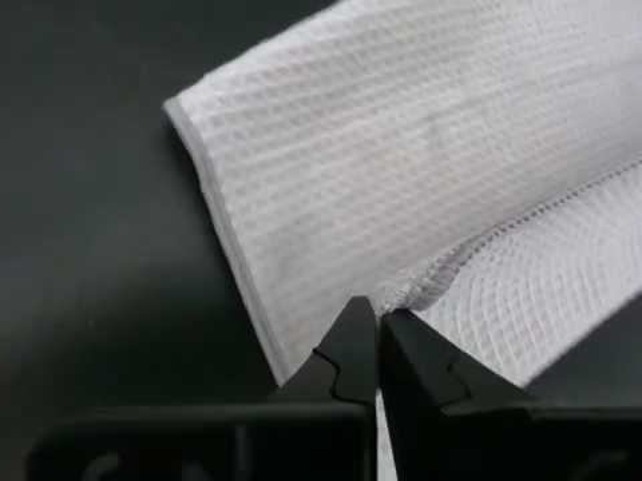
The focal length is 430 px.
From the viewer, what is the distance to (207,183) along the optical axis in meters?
0.172

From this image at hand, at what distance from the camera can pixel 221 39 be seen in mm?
190

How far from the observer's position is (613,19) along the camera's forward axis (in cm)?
28.0

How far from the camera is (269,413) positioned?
3.5 centimetres

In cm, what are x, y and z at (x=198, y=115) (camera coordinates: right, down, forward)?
(-4.6, -4.7, 16.5)

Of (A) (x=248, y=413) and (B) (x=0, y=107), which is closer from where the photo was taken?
(A) (x=248, y=413)

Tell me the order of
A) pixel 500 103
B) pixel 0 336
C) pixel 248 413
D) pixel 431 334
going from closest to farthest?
1. pixel 248 413
2. pixel 431 334
3. pixel 0 336
4. pixel 500 103

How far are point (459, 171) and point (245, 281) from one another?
0.117 m

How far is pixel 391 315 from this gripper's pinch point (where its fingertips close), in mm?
17

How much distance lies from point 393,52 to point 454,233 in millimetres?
91

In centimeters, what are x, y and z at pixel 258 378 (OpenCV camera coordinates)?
(-2.6, 5.7, 17.9)

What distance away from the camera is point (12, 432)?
0.492ft

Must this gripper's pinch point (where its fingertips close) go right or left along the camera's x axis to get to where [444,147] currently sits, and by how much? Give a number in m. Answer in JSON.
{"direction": "right", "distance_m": 0.047}

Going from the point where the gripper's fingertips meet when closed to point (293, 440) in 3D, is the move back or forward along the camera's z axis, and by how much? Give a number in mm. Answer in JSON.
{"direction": "back", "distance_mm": 74}

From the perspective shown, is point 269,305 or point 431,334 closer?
point 431,334

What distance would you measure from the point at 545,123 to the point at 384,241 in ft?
0.420

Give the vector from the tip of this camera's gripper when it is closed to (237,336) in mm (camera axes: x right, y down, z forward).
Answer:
(-48, 19, 69)

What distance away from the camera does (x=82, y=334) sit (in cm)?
16.1

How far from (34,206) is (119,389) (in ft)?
0.244

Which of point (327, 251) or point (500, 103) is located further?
point (500, 103)

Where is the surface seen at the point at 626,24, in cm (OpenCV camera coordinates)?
(20.7, -14.6, 28.4)

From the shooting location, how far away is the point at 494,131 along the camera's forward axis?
225 mm

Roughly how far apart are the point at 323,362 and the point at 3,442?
143mm

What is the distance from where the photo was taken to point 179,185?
178 mm

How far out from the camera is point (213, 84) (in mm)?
169

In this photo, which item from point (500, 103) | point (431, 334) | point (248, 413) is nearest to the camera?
point (248, 413)

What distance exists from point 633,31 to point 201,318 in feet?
1.094
